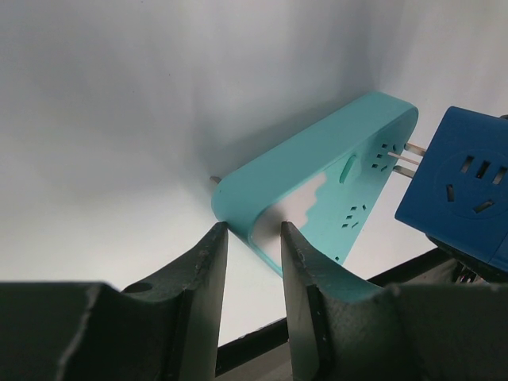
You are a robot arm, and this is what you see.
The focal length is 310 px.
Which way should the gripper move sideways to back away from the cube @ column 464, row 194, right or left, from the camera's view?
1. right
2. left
2
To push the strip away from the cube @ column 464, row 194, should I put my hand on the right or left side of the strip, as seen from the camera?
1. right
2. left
1
